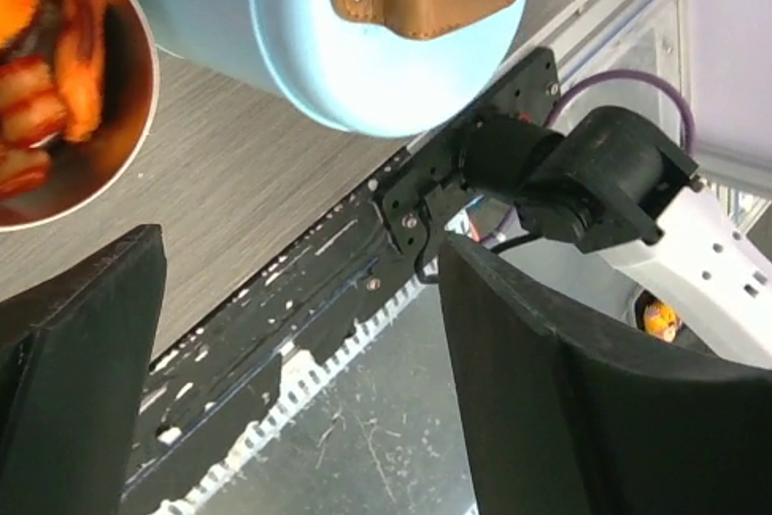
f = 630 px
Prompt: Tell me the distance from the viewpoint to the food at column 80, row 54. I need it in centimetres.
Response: 25

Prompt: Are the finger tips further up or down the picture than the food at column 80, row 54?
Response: down

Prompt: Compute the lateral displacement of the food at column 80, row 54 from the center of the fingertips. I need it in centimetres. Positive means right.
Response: -9

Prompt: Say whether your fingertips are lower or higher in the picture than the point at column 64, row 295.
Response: higher

